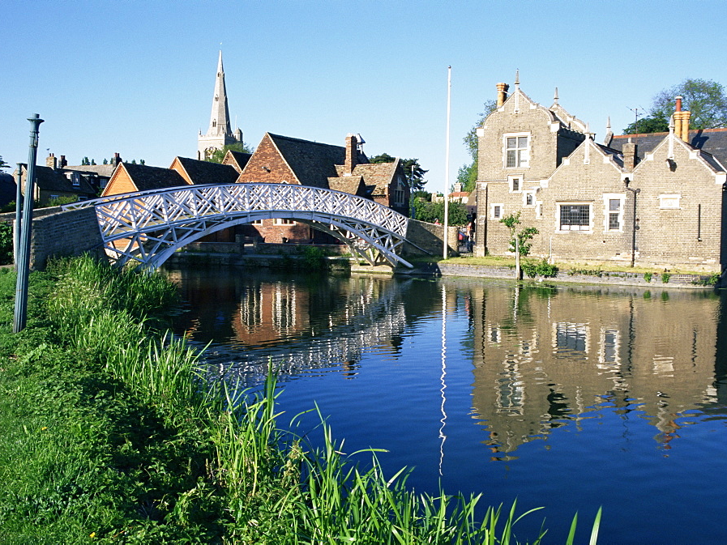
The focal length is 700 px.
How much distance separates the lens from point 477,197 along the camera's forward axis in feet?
126

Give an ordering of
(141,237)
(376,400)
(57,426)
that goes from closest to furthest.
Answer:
(57,426), (376,400), (141,237)

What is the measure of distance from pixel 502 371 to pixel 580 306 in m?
10.8

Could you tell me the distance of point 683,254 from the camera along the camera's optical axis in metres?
30.6

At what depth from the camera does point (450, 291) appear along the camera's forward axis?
95.0ft

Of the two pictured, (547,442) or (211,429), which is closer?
(211,429)

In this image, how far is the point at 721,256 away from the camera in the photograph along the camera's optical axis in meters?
29.9

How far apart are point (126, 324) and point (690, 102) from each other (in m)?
67.7

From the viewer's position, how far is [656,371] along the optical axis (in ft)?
47.0

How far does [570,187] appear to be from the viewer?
33219 millimetres

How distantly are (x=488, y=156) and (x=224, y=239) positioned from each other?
1895cm

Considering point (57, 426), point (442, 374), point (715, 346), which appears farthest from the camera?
point (715, 346)

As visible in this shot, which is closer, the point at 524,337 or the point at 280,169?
the point at 524,337

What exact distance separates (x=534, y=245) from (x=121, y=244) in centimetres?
2356

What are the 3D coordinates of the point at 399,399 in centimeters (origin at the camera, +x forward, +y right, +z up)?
(1189, 60, -215)

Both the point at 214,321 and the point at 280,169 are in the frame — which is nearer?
the point at 214,321

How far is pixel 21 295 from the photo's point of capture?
36.4 feet

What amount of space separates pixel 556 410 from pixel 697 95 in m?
65.8

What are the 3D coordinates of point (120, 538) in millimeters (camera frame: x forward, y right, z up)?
(5281, -1822, -1998)

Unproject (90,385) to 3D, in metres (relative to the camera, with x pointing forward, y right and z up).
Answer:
(8.64, -3.35, -1.38)

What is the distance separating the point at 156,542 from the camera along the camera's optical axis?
17.7 feet

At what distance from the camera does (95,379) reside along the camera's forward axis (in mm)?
9014

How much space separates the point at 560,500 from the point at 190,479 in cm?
403
